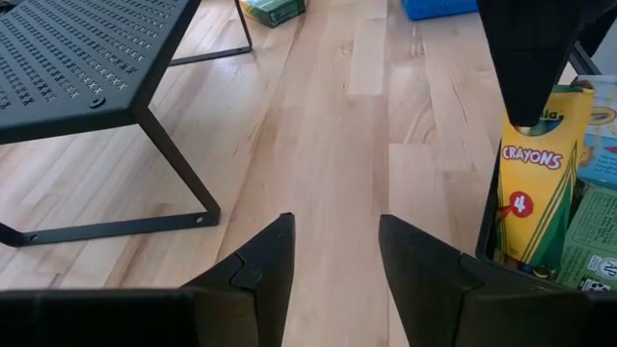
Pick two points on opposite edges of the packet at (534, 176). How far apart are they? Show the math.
Actual size ≈ 8.9 cm
Edge pixels: (518, 260), (553, 87)
Apparent size = sqrt((553 - 518)^2 + (260 - 87)^2) = 177 px
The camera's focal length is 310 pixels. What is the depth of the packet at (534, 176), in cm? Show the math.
Depth = focal length * actual size / apparent size = 310 * 8.9 / 177 = 15.6 cm
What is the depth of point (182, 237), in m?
0.277
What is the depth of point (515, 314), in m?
0.046
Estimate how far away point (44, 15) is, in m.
0.290
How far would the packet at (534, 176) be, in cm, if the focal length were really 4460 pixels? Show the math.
Depth = focal length * actual size / apparent size = 4460 * 8.9 / 177 = 224.3 cm
